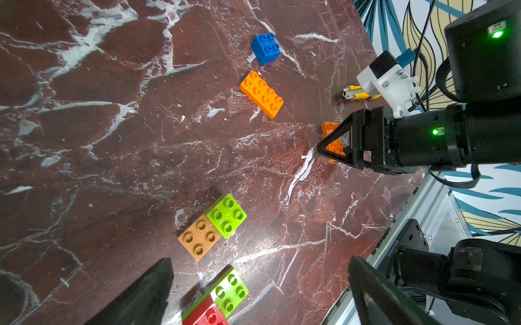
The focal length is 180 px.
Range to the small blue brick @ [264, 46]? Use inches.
10.5in
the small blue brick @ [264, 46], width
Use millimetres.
36mm
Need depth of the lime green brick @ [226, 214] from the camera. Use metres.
0.191m
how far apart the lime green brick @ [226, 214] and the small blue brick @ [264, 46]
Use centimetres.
22.9cm
